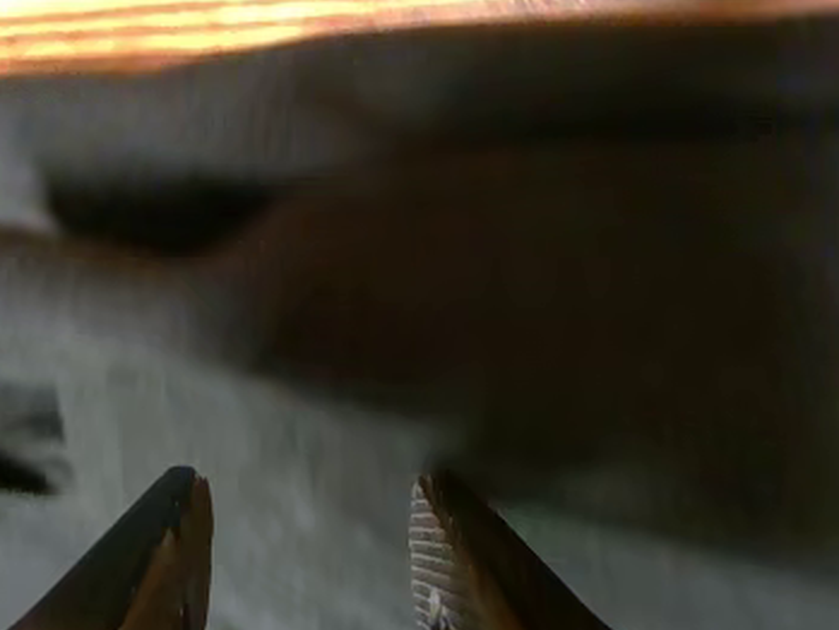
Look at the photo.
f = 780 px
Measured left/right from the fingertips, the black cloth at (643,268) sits 4.8 centimeters right.
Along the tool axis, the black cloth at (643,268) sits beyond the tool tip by 2.6 centimeters.
